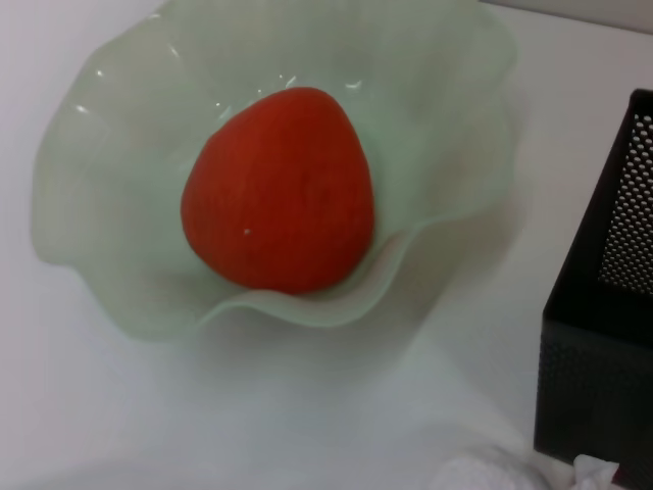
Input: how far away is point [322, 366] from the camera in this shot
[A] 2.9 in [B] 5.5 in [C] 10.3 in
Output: C
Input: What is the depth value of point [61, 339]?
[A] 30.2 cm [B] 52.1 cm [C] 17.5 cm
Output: A
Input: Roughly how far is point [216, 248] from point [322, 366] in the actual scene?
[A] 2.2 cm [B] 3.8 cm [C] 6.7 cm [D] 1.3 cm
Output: C
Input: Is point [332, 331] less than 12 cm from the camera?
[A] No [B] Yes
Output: A
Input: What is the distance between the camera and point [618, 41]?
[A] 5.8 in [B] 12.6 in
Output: B
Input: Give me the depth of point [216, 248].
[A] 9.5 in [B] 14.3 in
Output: A
